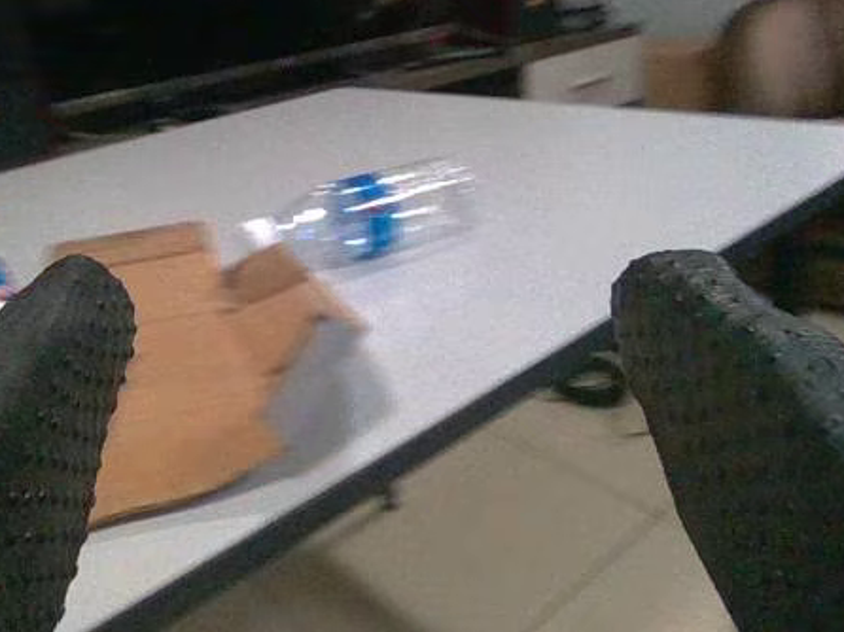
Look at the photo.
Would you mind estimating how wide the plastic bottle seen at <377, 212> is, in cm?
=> 5.4 cm
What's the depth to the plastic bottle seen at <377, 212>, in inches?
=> 18.9 in
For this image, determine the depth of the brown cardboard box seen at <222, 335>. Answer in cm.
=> 41.5 cm
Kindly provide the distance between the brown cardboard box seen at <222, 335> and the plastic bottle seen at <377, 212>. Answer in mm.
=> 130 mm
